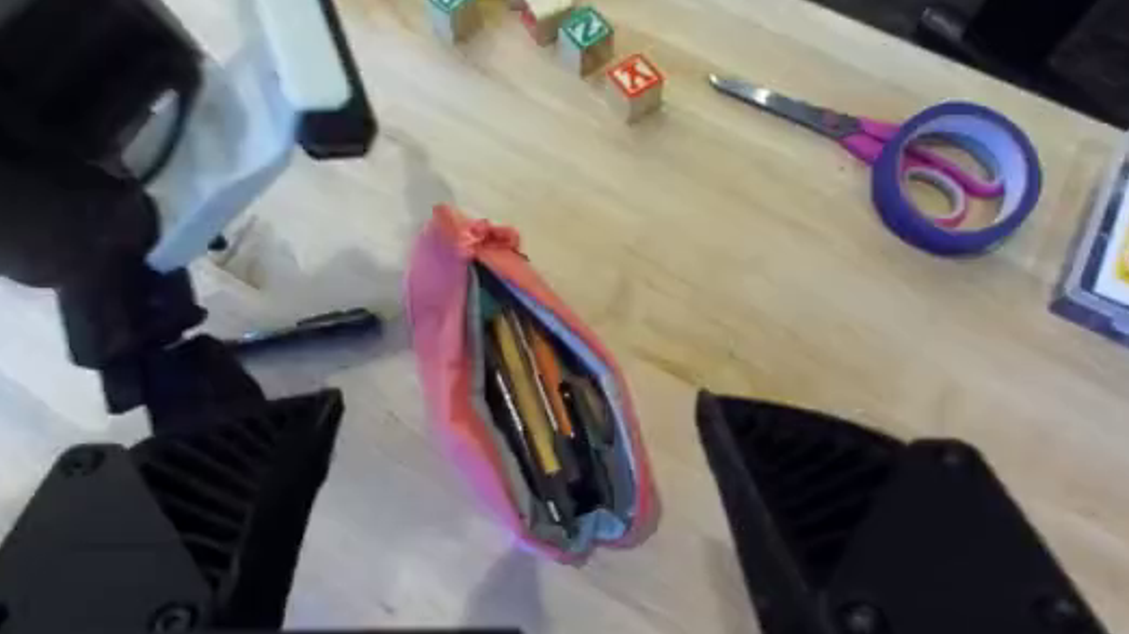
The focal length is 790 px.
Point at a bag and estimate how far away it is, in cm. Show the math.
Pixel: (528, 399)
Endpoints: (443, 448), (592, 332)
Size in the image = sqrt((592 - 443)**2 + (448 - 332)**2) = 189 px
True size ~ 10.3 cm
Depth = focal length * true size / size in the image = 790 * 10.3 / 189 = 43.1 cm
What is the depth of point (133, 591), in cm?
11.5
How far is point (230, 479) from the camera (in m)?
0.147
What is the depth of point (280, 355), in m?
0.529
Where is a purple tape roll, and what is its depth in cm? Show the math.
Pixel: (965, 122)
Endpoints: (910, 243), (1003, 118)
Size in the image = sqrt((1003 - 910)**2 + (243 - 118)**2) = 156 px
True size ~ 9.9 cm
Depth = focal length * true size / size in the image = 790 * 9.9 / 156 = 50.1 cm
